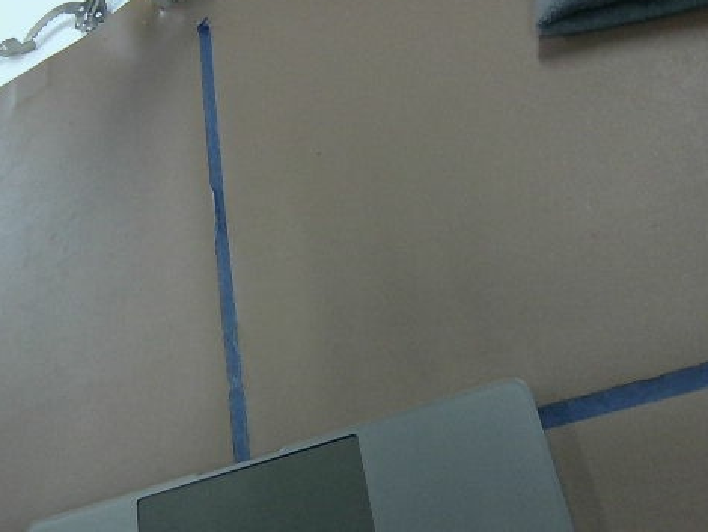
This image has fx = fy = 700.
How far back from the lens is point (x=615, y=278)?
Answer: 12.4 in
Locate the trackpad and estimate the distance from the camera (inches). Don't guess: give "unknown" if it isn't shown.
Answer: (x=261, y=510), 13.4 in
